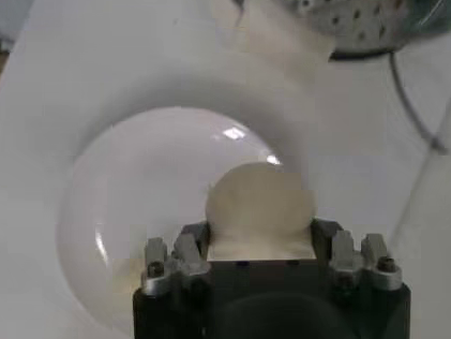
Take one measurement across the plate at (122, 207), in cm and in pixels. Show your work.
Real span ~ 28.4 cm
Edge pixels: (69, 284), (218, 115)
Apparent span = sqrt((218 - 69)**2 + (284 - 115)**2) = 225 px
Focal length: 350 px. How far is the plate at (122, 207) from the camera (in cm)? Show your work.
Depth = focal length * real span / apparent span = 350 * 28.4 / 225 = 44.2 cm
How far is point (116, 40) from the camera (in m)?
0.451
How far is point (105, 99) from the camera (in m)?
0.455
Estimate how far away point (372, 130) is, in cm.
53.8
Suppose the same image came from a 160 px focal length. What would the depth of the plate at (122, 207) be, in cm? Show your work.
Depth = focal length * real span / apparent span = 160 * 28.4 / 225 = 20.2 cm
